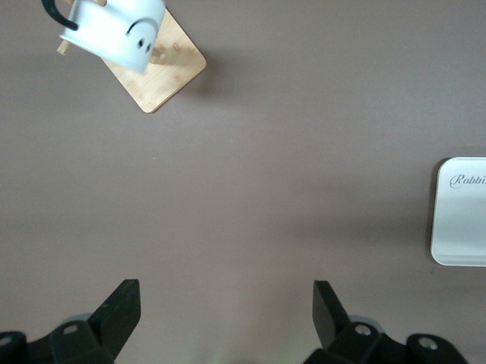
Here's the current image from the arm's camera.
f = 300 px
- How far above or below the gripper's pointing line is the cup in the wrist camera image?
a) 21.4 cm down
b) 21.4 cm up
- b) 21.4 cm up
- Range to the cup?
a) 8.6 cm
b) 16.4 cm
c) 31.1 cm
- c) 31.1 cm
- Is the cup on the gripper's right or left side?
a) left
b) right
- a) left
